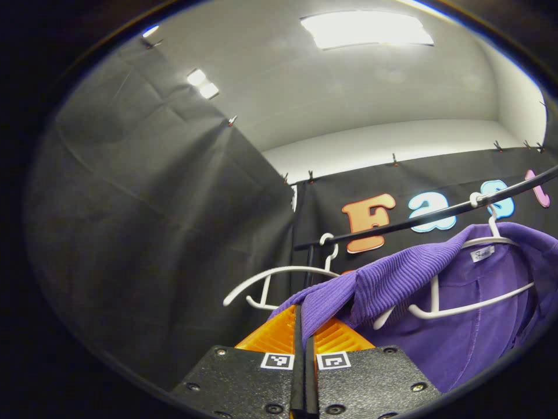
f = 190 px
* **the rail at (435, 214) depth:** 22.5 centimeters
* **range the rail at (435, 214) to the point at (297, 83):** 196.9 centimeters
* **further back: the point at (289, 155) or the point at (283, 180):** The point at (289, 155)
